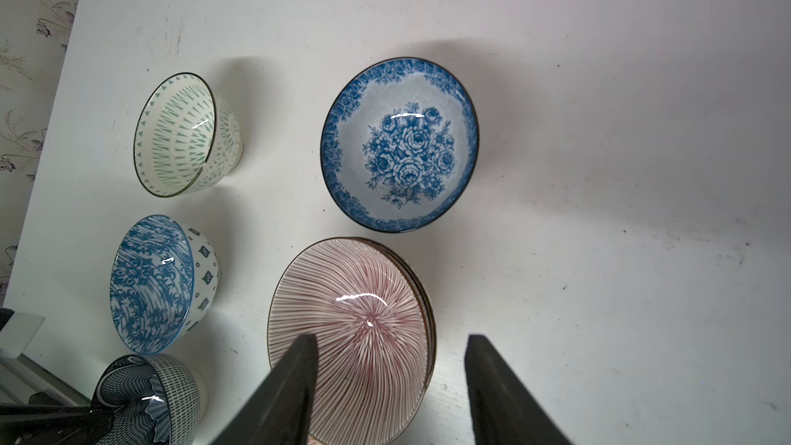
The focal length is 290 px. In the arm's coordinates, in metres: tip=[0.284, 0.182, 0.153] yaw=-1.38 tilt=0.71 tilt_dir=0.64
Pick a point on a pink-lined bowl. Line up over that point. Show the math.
Pink-lined bowl: pixel (353, 321)
Spot straight below the gripper: (451, 283)
Error right in the image ≈ -0.071 m
Error up in the image ≈ -0.026 m
Image right, in the arm's axes = (cos(yaw), sin(yaw)) = (cos(-1.38), sin(-1.38)) = (0.190, -0.982)
Image up, in the arm's axes = (-sin(yaw), cos(yaw)) = (0.982, 0.190)
Move = error right × image right + error up × image up = -0.071 × (0.190, -0.982) + (-0.026) × (0.982, 0.190) = (-0.039, 0.065) m
Goal = tip + move = (0.284, 0.182) + (-0.039, 0.065) = (0.245, 0.247) m
Distance to move = √((-0.039)² + 0.065²) = 0.076 m
Lined up to begin with (within 0.02 m)? 0.076 ≥ 0.02, so no
